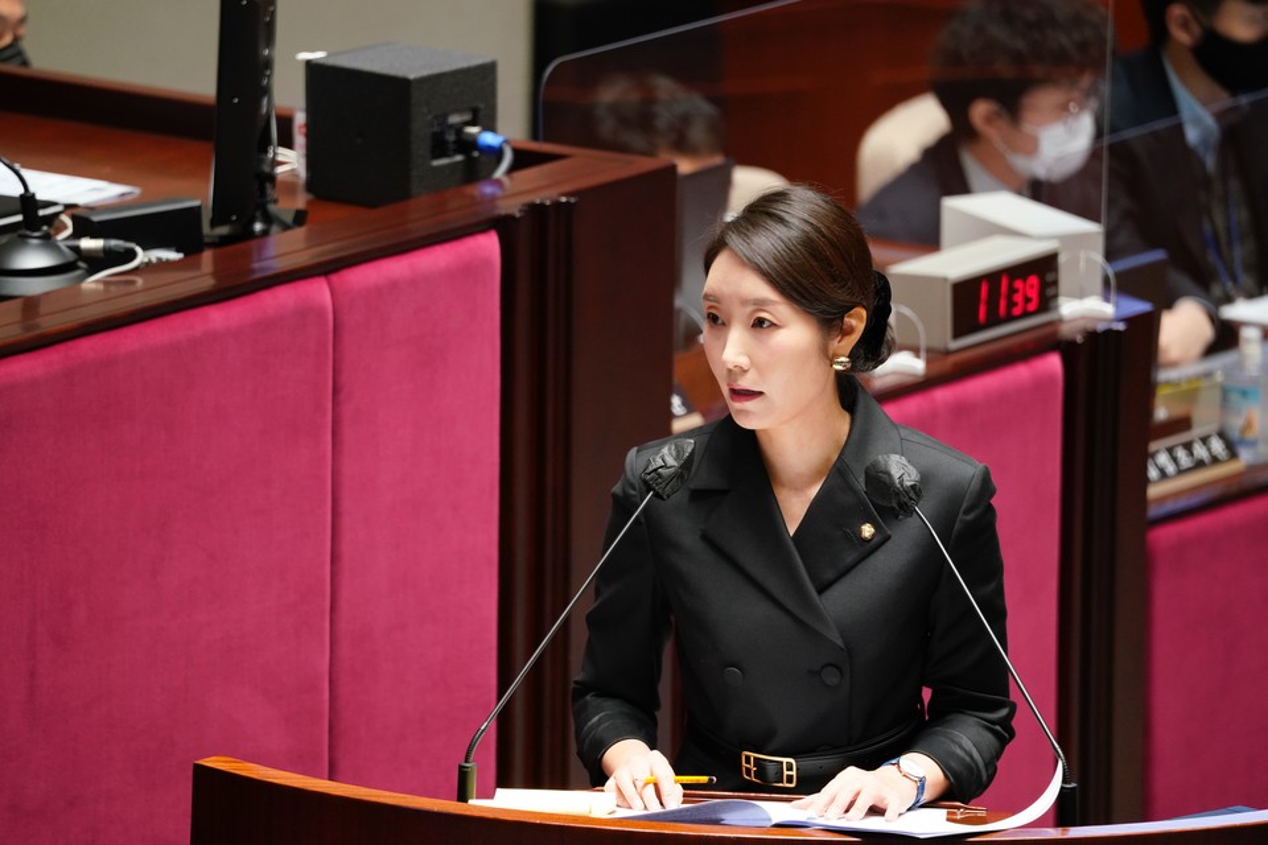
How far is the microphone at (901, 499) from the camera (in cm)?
1383.3
